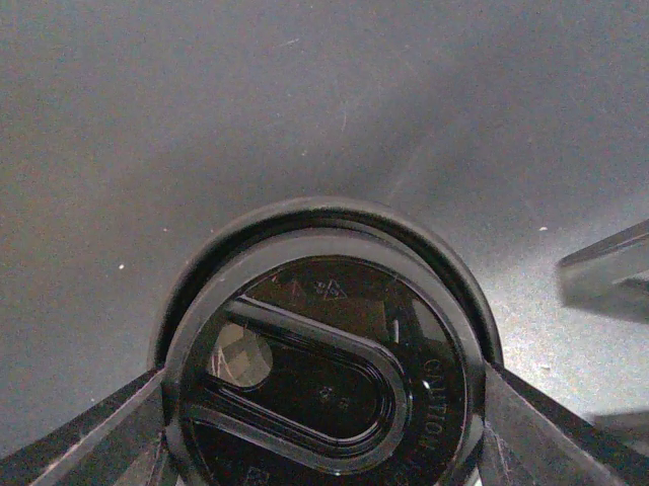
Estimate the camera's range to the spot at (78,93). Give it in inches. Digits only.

7.7

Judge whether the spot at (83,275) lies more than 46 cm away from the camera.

no

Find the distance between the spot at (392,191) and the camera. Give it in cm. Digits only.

19.3

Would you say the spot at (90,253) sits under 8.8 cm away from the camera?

no

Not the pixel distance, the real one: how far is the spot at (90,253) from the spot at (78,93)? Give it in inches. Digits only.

3.1

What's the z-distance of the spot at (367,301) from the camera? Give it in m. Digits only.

0.087

